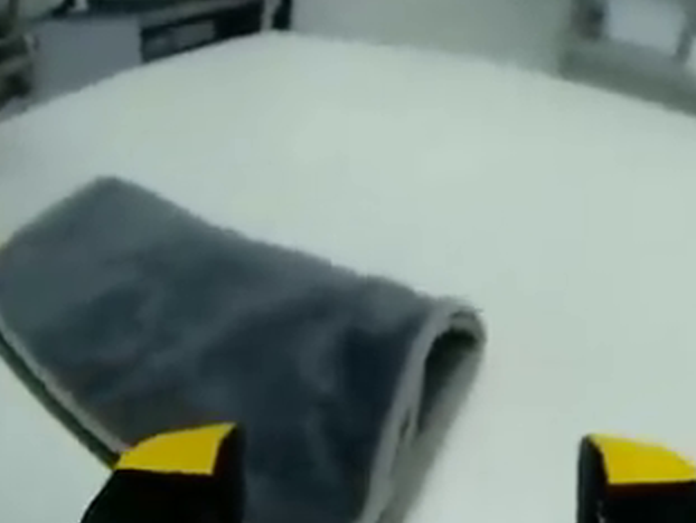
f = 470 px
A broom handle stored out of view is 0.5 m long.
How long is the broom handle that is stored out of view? The broom handle is 0.5 m long.
Check whether the white table seen at <547, 202> lies at a greater depth than the surface at <222, 253>. Reply YES or NO. YES
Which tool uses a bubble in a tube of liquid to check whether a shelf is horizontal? A spirit level
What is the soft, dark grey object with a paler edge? It is a folded cloth, like a towel.
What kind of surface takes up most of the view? It is a plain white tabletop.
Nearer to camera: the folded grey towel seen at <222, 336>, or the surface at <7, 226>? The folded grey towel seen at <222, 336>, by the look of it.
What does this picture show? A folded dark grey cloth lies on a white surface, with two black and yellow gripper fingertips at the bottom edge of the view.
